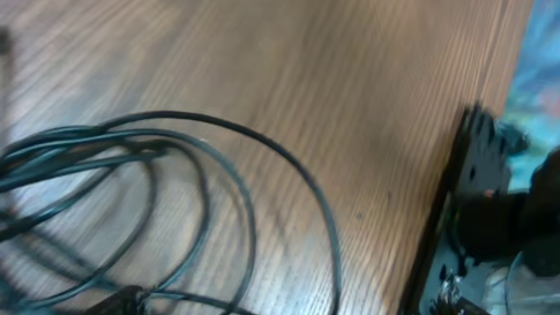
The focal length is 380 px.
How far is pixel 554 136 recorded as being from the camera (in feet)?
3.073

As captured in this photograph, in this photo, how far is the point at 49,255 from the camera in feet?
0.766

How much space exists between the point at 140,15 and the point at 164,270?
191mm

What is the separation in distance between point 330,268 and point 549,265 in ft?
0.520

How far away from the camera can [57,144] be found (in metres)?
0.247

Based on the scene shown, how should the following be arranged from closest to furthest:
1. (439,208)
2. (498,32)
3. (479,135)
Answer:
1. (439,208)
2. (479,135)
3. (498,32)

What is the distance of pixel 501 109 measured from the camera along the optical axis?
46.8 cm

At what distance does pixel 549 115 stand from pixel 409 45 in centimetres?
71.8

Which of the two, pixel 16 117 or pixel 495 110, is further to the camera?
pixel 495 110

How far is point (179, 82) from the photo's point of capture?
0.966 ft

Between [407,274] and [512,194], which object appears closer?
[512,194]

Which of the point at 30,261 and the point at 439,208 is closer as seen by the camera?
the point at 30,261

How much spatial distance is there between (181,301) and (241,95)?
0.544 ft

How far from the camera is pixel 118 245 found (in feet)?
0.823

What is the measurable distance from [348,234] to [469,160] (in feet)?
0.540

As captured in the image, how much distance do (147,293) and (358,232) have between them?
0.182m

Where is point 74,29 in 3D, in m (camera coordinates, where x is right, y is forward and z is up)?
(-0.143, 0.271, 0.089)

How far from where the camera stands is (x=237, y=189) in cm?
29.4

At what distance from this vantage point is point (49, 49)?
0.261 metres

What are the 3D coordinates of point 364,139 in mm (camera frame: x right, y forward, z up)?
(81, 359, 17)

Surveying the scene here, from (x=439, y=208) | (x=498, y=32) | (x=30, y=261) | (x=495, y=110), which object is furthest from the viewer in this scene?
(x=498, y=32)

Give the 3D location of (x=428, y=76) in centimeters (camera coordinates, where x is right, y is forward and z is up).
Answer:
(16.8, 41.9, 9.1)

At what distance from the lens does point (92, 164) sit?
0.256 m
